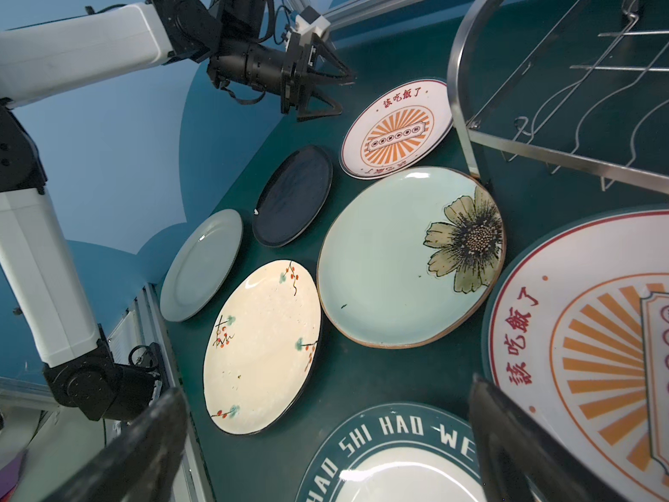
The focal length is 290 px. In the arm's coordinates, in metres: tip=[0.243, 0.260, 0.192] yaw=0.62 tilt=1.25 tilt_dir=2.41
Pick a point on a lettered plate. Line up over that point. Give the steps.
Lettered plate: at (396, 467)
Where the gripper would land: (450, 453)
Offset right in the picture ≈ -0.043 m
Offset up in the picture ≈ -0.005 m
Picture right, in the arm's axes = (cos(yaw), sin(yaw)) = (cos(0.62), sin(0.62)) = (0.814, 0.581)
Picture up, in the arm's axes = (-sin(yaw), cos(yaw)) = (-0.581, 0.814)
Move = offset right * picture right + offset up * picture up = -0.043 * (0.814, 0.581) + (-0.005) * (-0.581, 0.814) = (-0.032, -0.029) m
Target = tip + move = (0.243, 0.260) + (-0.032, -0.029) = (0.211, 0.231) m
Distance to move = sqrt((-0.032)^2 + (-0.029)^2) = 0.043 m
Lined up to begin with (within 0.02 m)? 0.043 >= 0.02, so no
